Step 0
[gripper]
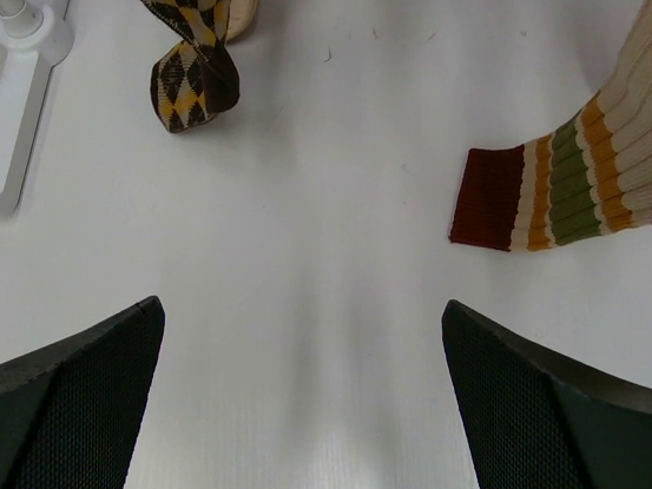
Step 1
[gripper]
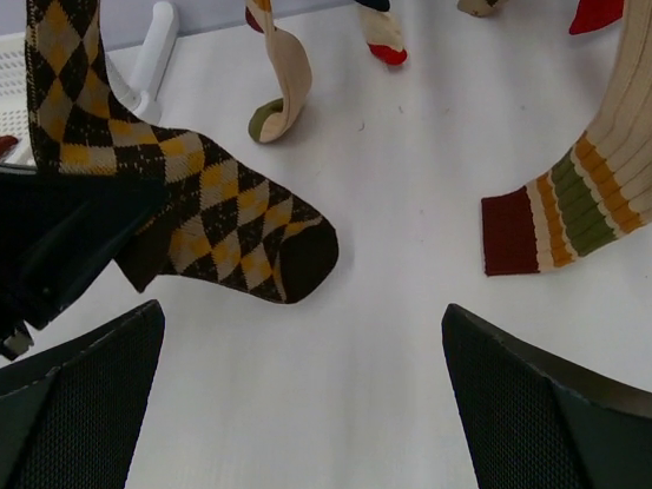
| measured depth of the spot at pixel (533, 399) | 8.9 cm. |
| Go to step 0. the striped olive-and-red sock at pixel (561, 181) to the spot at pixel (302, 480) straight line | 23.3 cm. |
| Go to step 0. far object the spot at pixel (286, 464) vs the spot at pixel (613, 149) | The spot at pixel (286, 464). |
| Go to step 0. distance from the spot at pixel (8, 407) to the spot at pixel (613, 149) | 24.5 cm. |
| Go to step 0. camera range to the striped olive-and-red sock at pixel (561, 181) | 26.4 cm. |
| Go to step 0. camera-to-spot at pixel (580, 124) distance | 24.1 cm. |
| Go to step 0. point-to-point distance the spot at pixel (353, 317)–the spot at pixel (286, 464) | 10.1 cm. |
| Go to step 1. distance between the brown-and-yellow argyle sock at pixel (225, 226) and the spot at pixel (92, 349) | 17.7 cm. |
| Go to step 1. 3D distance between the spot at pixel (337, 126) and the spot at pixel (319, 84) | 6.9 cm. |
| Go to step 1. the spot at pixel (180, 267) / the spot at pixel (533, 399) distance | 20.9 cm. |
